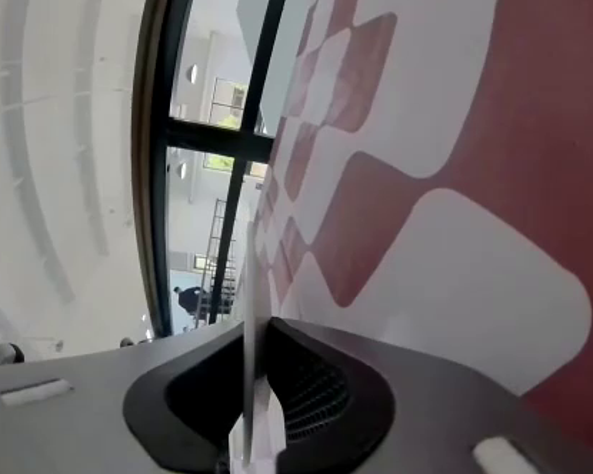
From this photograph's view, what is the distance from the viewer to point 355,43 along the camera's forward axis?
12.3cm

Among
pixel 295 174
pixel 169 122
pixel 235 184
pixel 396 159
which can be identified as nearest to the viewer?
pixel 396 159

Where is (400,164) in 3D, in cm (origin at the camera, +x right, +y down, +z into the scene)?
(4.8, -3.1, 9.1)

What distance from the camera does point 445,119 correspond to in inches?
2.68

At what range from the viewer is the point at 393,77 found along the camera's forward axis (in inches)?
3.62

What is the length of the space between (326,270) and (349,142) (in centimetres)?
8.6

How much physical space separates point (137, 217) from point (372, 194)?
52.2 centimetres

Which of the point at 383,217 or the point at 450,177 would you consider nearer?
the point at 450,177

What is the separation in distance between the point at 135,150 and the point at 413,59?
1.545ft

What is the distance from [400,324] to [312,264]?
0.295 feet

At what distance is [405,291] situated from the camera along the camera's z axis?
0.277 ft

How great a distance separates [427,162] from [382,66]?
0.07m

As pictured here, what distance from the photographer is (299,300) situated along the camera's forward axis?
180 millimetres

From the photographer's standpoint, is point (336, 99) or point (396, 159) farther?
point (336, 99)

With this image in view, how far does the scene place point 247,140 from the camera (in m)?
0.40

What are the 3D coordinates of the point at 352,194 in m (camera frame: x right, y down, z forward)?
(0.034, -0.025, 0.127)

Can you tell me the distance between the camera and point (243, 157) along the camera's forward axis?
421mm

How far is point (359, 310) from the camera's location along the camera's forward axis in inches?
4.30

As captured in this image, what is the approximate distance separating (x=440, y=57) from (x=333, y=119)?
0.10 meters

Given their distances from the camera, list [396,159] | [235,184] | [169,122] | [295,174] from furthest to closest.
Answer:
[235,184]
[169,122]
[295,174]
[396,159]

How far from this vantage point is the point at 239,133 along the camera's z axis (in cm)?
38.9

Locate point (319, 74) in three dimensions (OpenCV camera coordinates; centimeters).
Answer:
(2.8, -16.2, 18.4)
